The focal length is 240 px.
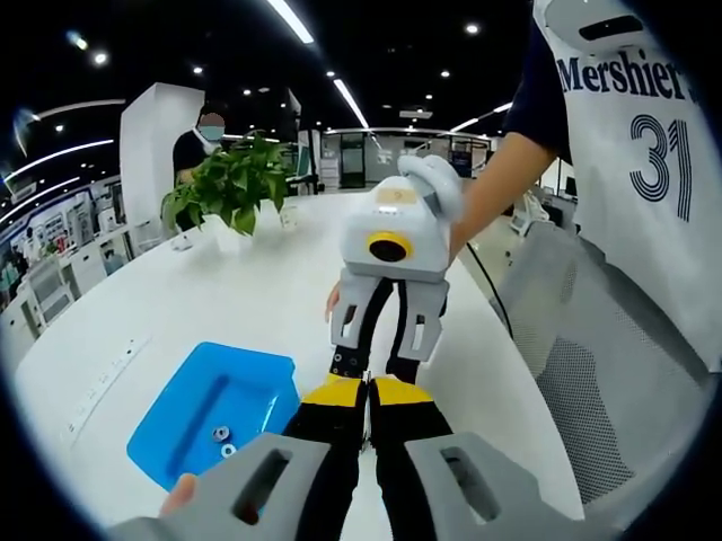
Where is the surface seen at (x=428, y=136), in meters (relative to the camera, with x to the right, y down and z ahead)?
(1.525, -3.221, 4.870)

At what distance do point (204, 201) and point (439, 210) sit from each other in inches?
22.46

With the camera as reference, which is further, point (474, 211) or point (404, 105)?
point (404, 105)

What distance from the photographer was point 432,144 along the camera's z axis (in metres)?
4.907

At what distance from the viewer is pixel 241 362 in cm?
21.4

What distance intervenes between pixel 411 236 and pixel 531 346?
0.282m

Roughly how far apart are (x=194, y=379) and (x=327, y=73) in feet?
13.145

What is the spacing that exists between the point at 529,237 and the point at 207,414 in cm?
50.1

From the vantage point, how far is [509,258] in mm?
2387

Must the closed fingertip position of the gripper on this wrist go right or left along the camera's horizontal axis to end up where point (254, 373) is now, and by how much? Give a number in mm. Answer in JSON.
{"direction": "left", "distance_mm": 120}

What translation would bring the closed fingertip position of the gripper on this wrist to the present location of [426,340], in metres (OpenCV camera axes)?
(0.042, -0.009, 0.047)

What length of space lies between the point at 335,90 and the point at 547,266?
4.662 metres

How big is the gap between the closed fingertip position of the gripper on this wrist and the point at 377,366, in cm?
15.3

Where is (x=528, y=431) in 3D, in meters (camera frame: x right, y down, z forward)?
(0.162, 0.157, 0.152)

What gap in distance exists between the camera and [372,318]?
0.605ft

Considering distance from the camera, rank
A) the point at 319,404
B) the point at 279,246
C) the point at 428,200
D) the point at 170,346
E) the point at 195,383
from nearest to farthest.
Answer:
the point at 319,404
the point at 428,200
the point at 195,383
the point at 170,346
the point at 279,246

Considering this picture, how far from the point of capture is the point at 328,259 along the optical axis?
554mm

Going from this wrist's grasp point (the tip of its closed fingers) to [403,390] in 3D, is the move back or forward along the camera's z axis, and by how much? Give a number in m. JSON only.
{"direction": "back", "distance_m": 0.019}

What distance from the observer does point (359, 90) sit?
11.620ft

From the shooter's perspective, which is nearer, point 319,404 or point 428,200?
point 319,404

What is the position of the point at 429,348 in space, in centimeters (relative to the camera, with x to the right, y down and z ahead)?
(4.7, 5.5, 16.0)

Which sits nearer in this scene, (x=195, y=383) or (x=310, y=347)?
(x=195, y=383)

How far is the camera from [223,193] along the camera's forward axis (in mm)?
494

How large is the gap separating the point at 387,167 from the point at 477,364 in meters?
5.583

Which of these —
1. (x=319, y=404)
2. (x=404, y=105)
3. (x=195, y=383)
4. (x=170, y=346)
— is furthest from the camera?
(x=404, y=105)

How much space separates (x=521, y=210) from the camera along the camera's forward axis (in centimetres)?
187.5

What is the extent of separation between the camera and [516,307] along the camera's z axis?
0.321 meters
